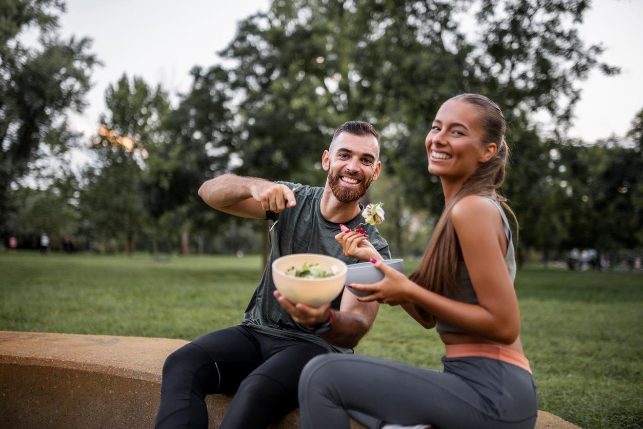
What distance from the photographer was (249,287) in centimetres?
1352

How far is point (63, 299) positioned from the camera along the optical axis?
30.7 feet

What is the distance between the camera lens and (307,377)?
1.69m

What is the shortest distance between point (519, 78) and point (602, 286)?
10.2 metres

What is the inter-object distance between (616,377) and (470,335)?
454 cm

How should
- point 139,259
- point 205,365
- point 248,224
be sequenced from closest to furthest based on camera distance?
point 205,365, point 248,224, point 139,259

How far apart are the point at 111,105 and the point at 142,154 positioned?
6.01 meters

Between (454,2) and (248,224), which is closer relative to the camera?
(454,2)

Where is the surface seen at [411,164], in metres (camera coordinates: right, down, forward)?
(2.97, -1.63, 15.26)

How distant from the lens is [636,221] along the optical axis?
16078 millimetres

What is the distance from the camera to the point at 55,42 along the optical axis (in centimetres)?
1616

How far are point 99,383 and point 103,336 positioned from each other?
3.79ft

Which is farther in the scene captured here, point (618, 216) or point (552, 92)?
point (618, 216)

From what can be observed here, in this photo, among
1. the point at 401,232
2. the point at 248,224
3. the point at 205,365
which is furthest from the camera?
the point at 401,232

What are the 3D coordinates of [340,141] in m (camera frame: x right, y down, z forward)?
(0.12, -0.45, 2.87)

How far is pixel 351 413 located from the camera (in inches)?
84.4

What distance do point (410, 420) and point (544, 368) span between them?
4.53 meters

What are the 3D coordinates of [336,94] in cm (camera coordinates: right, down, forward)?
(58, -475, 1830)

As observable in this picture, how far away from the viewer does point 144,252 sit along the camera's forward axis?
56.9 metres

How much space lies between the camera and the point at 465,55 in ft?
41.4

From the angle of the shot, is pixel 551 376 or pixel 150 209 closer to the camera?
pixel 551 376

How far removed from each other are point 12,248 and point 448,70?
1552 inches

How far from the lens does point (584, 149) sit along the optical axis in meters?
14.5
